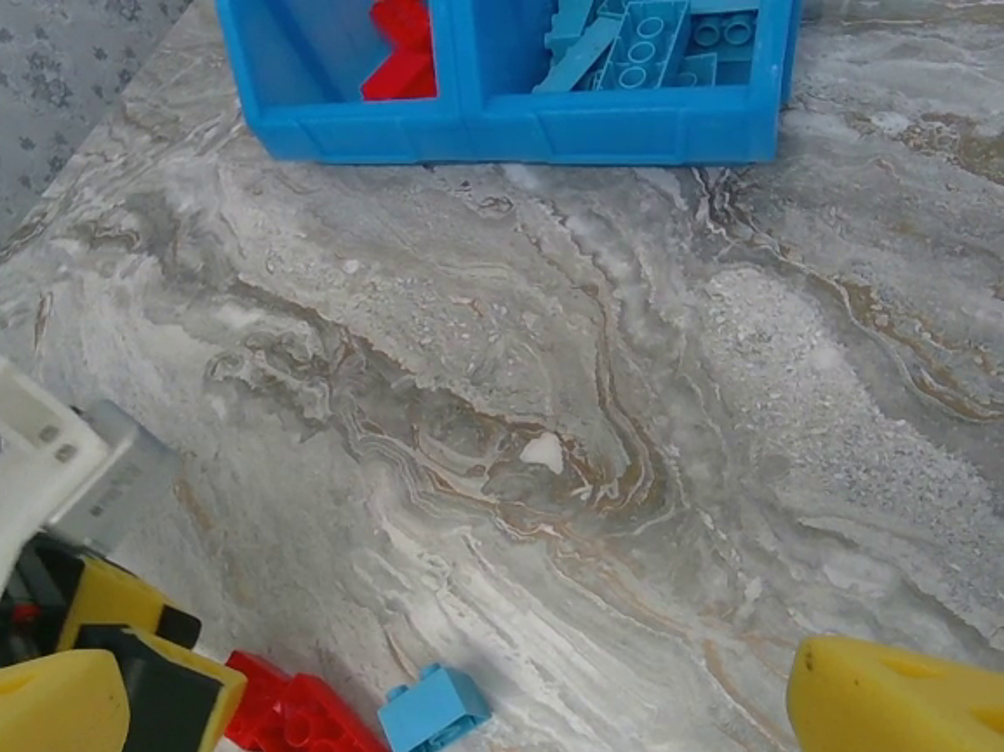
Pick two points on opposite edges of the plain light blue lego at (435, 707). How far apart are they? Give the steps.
Real span ≈ 3.9 cm
Opposite edges: (387, 738), (474, 683)
Span in the image = √((474 - 387)² + (738 - 683)²) = 103 px
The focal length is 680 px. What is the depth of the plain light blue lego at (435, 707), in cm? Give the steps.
Distance from the camera = focal length · real span / span in the image = 680 · 3.9 / 103 = 25.7 cm
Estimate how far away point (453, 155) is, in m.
0.391
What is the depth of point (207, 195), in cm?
50.1
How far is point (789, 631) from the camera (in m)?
0.251
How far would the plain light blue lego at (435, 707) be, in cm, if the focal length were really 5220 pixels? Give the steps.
Distance from the camera = focal length · real span / span in the image = 5220 · 3.9 / 103 = 197.7 cm
